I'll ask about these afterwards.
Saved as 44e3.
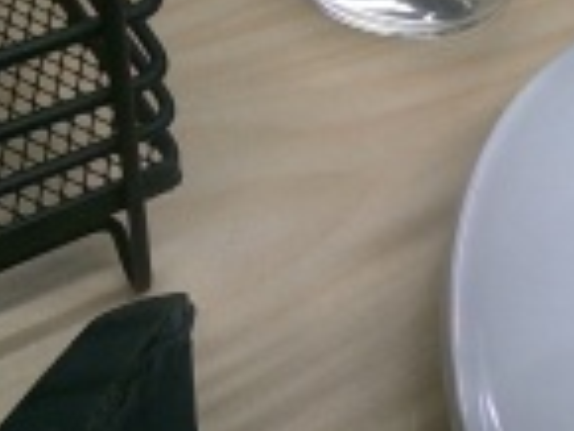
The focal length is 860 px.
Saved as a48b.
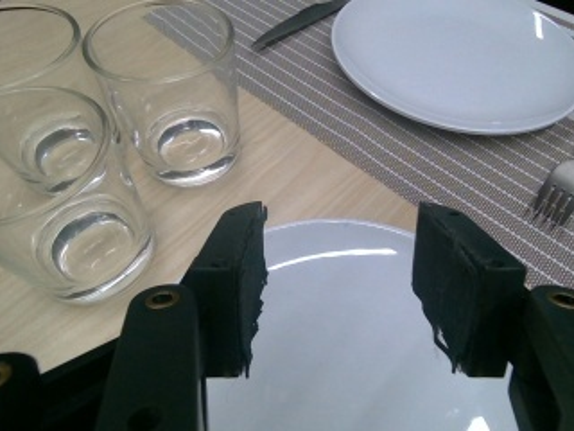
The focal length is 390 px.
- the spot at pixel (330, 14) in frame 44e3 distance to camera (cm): 20.8
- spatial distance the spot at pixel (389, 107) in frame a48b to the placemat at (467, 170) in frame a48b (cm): 6.7
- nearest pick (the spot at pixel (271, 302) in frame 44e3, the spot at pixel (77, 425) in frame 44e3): spot at pixel (77, 425) in frame 44e3
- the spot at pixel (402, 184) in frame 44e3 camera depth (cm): 18.4
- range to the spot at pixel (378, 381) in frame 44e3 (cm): 15.6
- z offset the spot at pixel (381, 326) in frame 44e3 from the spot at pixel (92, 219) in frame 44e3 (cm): 2.6
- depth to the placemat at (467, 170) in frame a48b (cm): 25.6
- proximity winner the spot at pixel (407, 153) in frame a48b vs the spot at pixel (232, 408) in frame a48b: spot at pixel (232, 408) in frame a48b
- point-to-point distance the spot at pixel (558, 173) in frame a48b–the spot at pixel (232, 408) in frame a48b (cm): 24.9
